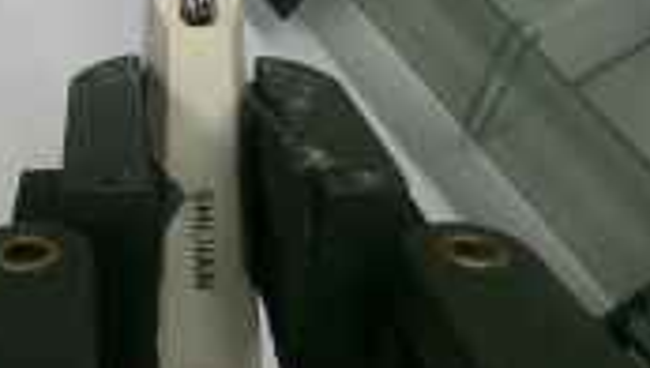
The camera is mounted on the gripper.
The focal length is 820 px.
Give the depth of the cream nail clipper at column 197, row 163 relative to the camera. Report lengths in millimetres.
98 mm

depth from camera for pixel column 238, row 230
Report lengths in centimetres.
9.9 cm

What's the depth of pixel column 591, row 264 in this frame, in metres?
0.177 m

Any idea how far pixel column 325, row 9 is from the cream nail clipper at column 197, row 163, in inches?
4.6 in

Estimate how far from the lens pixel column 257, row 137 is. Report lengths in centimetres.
9.9 cm

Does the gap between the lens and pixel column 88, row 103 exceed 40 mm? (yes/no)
yes

